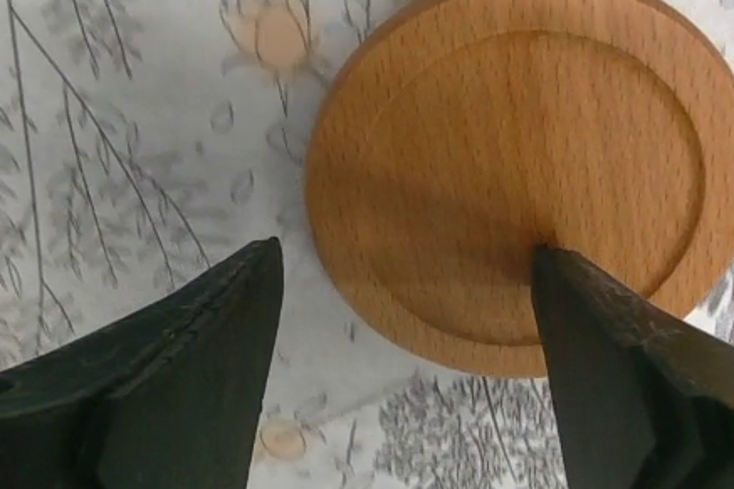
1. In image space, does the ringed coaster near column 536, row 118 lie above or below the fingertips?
Above
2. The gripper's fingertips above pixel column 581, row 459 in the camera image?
Yes
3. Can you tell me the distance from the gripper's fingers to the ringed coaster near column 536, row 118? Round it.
Approx. 0.04 meters
